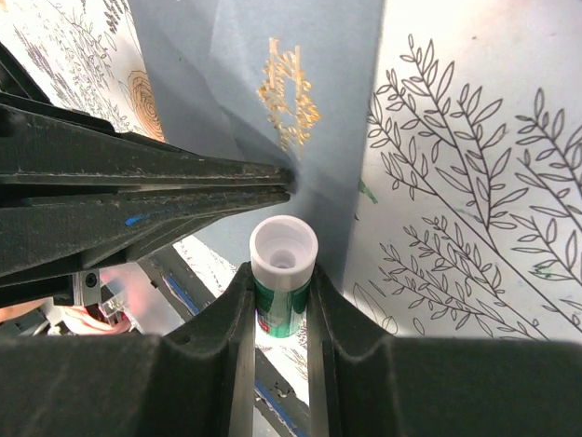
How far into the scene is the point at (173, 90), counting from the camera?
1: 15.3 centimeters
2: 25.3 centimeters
1
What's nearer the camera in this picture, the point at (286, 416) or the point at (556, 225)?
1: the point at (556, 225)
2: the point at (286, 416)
1
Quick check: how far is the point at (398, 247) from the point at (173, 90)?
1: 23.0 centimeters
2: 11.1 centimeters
2
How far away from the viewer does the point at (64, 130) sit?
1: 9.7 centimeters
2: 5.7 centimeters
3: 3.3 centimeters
1
